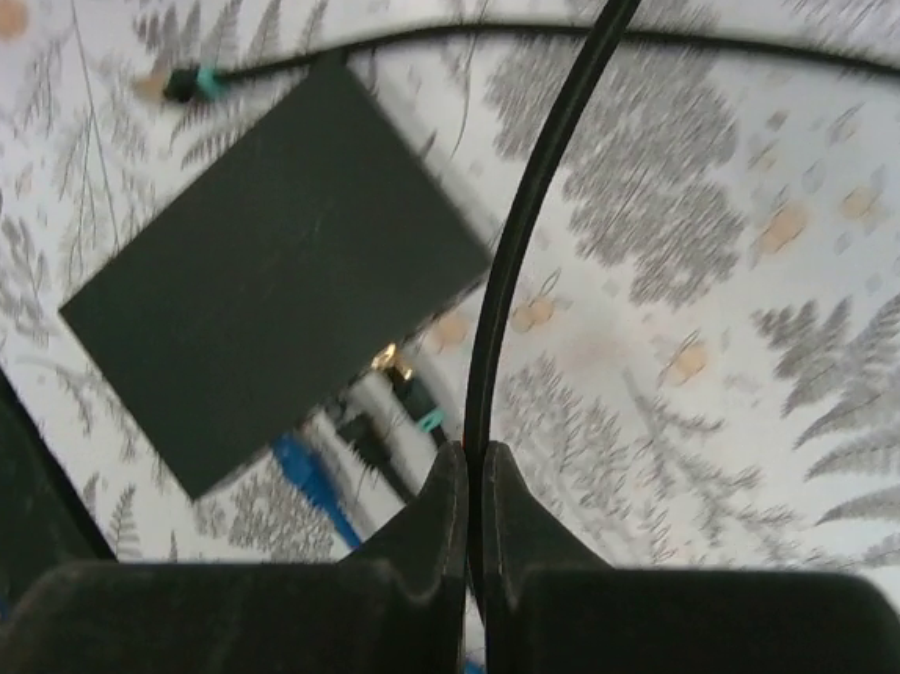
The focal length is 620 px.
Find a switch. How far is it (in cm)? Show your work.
Location: (267, 293)
Edges: (199, 176), (355, 376)
Span in the image = sqrt((355 - 199)^2 + (376 - 176)^2) = 254 px
Actual span ≈ 9.9 cm
Depth = focal length * actual span / span in the image = 620 * 9.9 / 254 = 24.2 cm
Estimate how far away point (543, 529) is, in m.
0.092
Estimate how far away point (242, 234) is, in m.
0.236
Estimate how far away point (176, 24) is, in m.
0.260
